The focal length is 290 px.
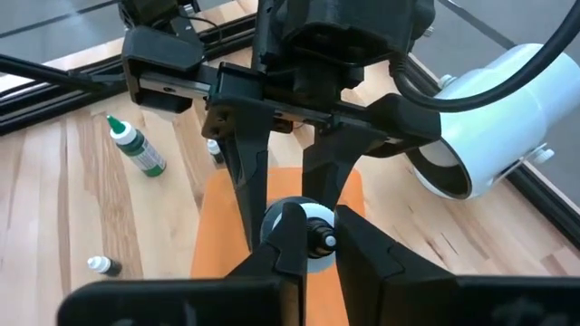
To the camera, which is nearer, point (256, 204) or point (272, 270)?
point (272, 270)

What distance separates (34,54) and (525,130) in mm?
2704

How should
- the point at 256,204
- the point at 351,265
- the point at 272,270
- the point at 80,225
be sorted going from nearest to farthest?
the point at 272,270, the point at 351,265, the point at 256,204, the point at 80,225

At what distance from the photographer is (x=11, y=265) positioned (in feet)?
1.301

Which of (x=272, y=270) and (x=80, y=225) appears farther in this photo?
(x=80, y=225)

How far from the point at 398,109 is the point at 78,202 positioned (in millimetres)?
475

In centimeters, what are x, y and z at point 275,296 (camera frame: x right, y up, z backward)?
(-0.2, -1.6, -3.6)

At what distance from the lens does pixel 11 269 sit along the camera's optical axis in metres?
0.394

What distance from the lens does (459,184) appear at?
320mm

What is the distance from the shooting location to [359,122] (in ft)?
0.626

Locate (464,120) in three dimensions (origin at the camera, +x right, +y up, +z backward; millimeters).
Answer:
(164, 43, -277)

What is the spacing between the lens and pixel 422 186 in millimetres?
408

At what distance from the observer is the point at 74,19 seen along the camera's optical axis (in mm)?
2177

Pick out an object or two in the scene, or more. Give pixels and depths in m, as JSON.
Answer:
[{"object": "white cap", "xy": [330, 242], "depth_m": 0.095}]

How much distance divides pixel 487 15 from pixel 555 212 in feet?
7.465

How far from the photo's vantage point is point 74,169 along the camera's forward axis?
47.3 centimetres

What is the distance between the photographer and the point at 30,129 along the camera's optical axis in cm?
53.2

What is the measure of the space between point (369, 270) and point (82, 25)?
9.103 feet
